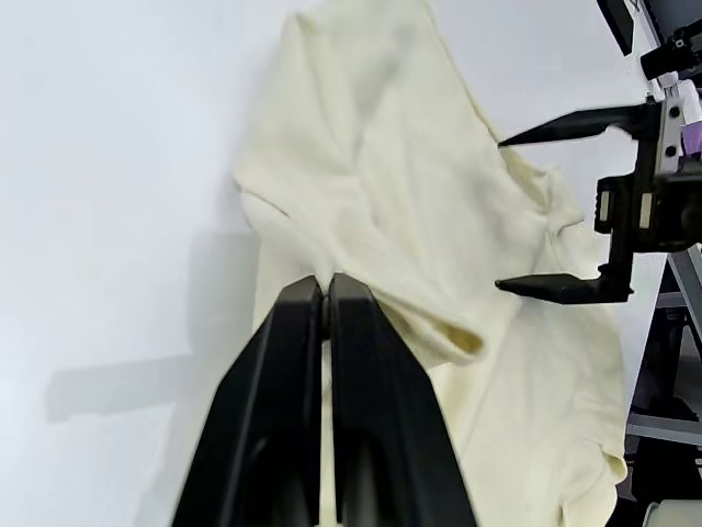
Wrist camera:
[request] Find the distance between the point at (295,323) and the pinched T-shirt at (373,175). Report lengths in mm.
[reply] 139 millimetres or so.
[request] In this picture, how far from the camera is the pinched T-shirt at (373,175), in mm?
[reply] Somewhere near 187 millimetres.
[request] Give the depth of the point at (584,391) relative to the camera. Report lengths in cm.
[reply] The depth is 28.4 centimetres.
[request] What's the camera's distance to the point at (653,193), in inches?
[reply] 7.5 inches.
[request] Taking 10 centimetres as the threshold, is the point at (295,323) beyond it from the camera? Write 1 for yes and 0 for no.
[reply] 0
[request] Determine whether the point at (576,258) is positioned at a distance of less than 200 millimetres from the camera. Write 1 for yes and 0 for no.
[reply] 0
